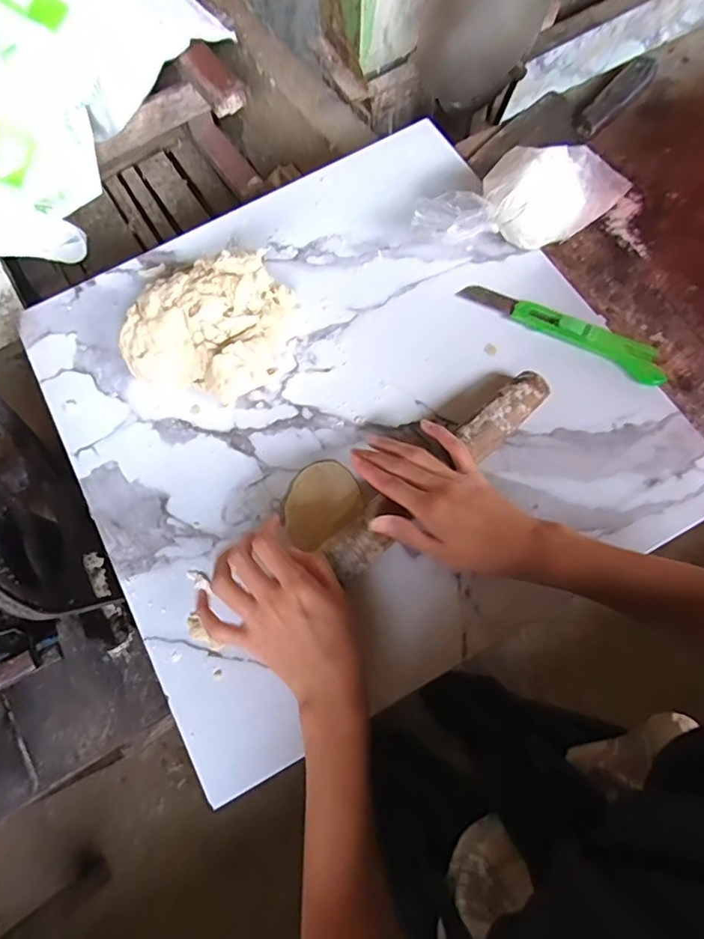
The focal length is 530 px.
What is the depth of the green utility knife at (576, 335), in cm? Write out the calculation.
Edge pixels: (469, 286), (668, 381)
Real span across the line of sight ≈ 20.4 cm
Span in pixels = sqrt((668 - 469)^2 + (381 - 286)^2) = 221 px
Depth = focal length * real span / span in pixels = 530 * 20.4 / 221 = 48.9 cm
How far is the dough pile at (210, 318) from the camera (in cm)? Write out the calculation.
Edge pixels: (119, 332), (301, 332)
Real span across the line of sight ≈ 16.7 cm
Span in pixels = 301 - 119 = 182 px
Depth = focal length * real span / span in pixels = 530 * 16.7 / 182 = 48.6 cm
